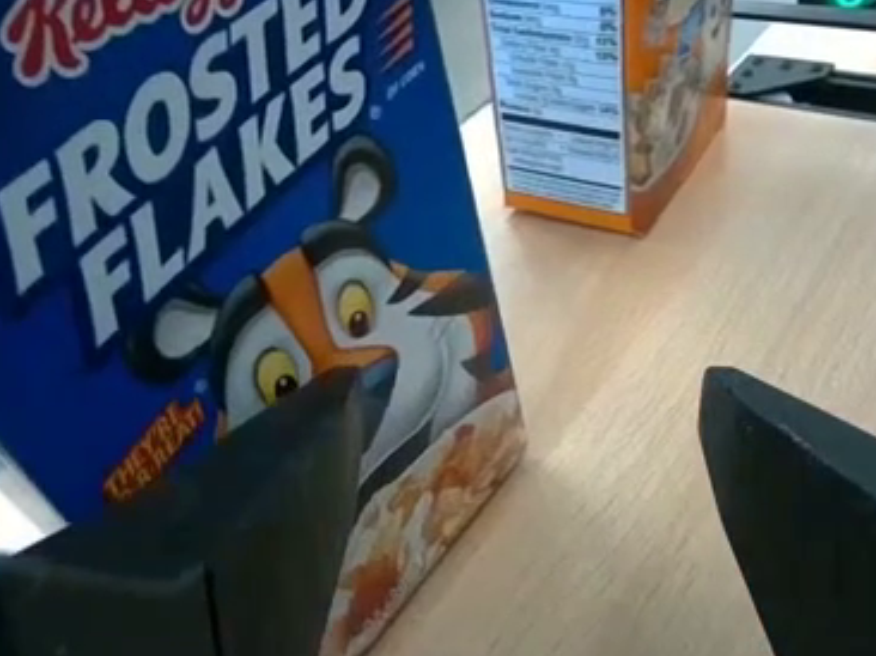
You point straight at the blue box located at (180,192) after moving 1.6 inches left and 1.4 inches up.
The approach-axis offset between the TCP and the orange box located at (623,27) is 3.3 inches.
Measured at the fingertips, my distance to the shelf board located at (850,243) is 4.8 inches.
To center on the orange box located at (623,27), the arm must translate right.
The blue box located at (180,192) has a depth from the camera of 3.1 inches.
